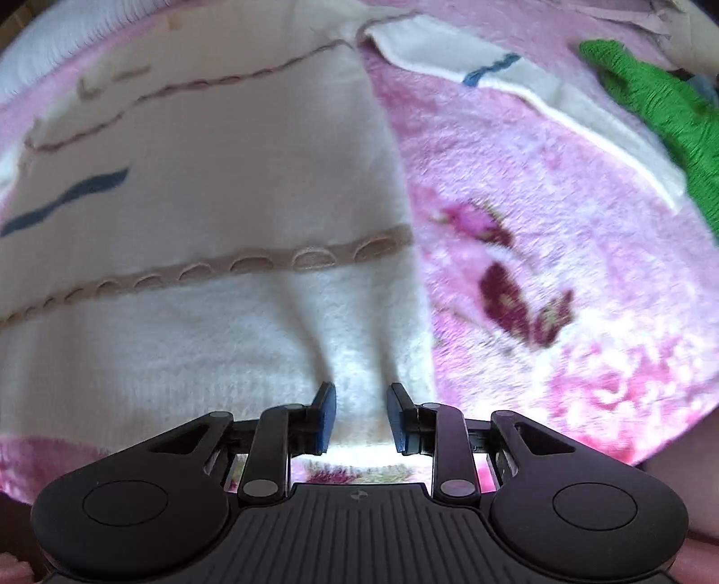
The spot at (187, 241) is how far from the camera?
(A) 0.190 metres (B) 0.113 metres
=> A
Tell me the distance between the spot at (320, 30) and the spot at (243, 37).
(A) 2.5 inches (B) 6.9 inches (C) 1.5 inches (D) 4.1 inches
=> D
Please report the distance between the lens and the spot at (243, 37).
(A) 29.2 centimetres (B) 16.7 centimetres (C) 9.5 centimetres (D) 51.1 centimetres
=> A
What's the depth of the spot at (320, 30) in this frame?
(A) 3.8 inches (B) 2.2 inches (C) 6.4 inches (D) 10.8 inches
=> D
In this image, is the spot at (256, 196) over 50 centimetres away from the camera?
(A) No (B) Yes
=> A
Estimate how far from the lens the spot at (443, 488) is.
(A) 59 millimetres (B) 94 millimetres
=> A
